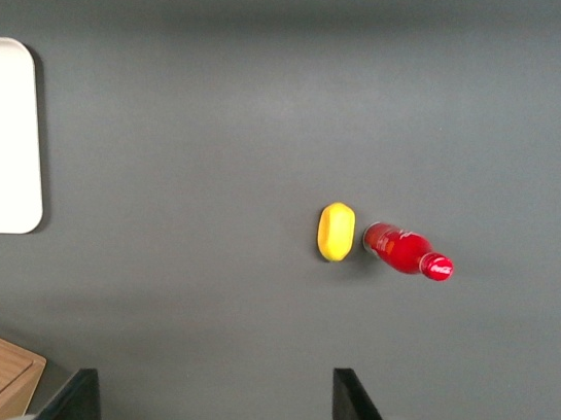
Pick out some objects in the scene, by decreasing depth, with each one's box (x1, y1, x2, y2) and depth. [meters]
yellow capsule container: [318, 202, 355, 261], 0.547 m
red bottle: [363, 222, 453, 281], 0.453 m

